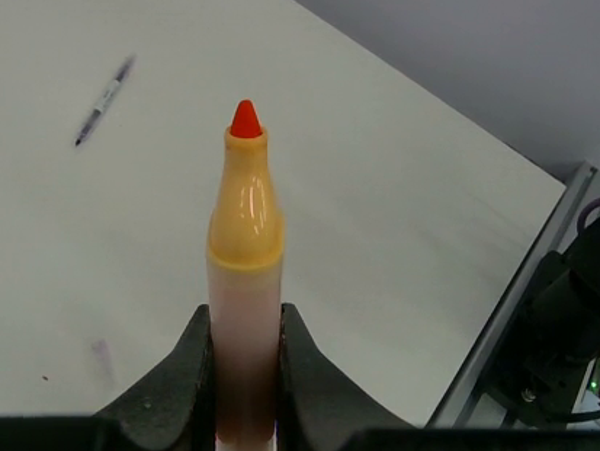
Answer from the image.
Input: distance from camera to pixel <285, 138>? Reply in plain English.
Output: The range from the camera to pixel <285, 138> is 0.565 meters.
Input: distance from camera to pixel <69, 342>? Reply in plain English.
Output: The range from the camera to pixel <69, 342> is 0.353 meters.
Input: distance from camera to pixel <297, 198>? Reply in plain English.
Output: The range from the camera to pixel <297, 198> is 0.515 meters.
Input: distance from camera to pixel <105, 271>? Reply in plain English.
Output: The range from the camera to pixel <105, 271> is 0.397 meters.
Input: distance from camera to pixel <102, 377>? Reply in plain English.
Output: The range from the camera to pixel <102, 377> is 0.347 meters.
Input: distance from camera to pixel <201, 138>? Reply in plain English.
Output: The range from the camera to pixel <201, 138> is 0.523 meters.
